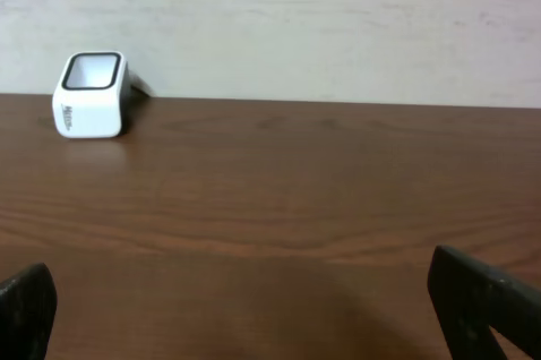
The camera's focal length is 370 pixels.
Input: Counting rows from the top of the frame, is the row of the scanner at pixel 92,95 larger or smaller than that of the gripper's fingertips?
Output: smaller
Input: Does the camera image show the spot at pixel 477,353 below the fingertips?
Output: yes
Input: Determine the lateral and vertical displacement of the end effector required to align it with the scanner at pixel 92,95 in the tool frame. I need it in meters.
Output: left by 0.178, down by 0.052
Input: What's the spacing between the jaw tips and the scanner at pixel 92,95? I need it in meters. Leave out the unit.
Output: 0.418
